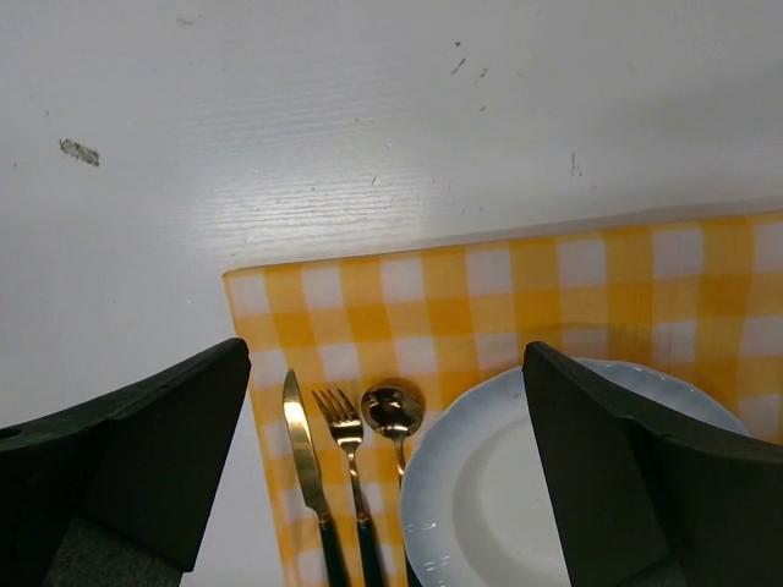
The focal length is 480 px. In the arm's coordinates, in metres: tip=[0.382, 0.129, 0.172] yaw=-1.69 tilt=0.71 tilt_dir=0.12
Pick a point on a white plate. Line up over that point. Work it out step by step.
White plate: pixel (477, 516)
Where the gripper would land: (440, 280)
Error right in the image ≈ 0.026 m
Error up in the image ≈ -0.154 m
Image right, in the arm's axes = (cos(yaw), sin(yaw)) = (cos(-1.69), sin(-1.69)) = (-0.119, -0.993)
Image up, in the arm's axes = (-sin(yaw), cos(yaw)) = (0.993, -0.119)
Move = error right × image right + error up × image up = 0.026 × (-0.119, -0.993) + (-0.154) × (0.993, -0.119) = (-0.156, -0.007) m
Target = tip + move = (0.382, 0.129) + (-0.156, -0.007) = (0.226, 0.122) m
Length of the move = √((-0.156)² + (-0.007)²) = 0.156 m
Lined up before moving (within 0.02 m)? 0.156 ≥ 0.02, so no
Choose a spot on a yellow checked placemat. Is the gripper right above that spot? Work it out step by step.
Yellow checked placemat: pixel (680, 300)
Where the gripper would land: (440, 280)
Error right in the image ≈ 0.131 m
Error up in the image ≈ -0.007 m
Image right, in the arm's axes = (cos(yaw), sin(yaw)) = (cos(-1.69), sin(-1.69)) = (-0.119, -0.993)
Image up, in the arm's axes = (-sin(yaw), cos(yaw)) = (0.993, -0.119)
Move = error right × image right + error up × image up = 0.131 × (-0.119, -0.993) + (-0.007) × (0.993, -0.119) = (-0.023, -0.129) m
Target = tip + move = (0.382, 0.129) + (-0.023, -0.129) = (0.359, 0.000) m
Length of the move = √((-0.023)² + (-0.129)²) = 0.131 m
Lined up (within 0.02 m)? 0.131 ≥ 0.02, so no
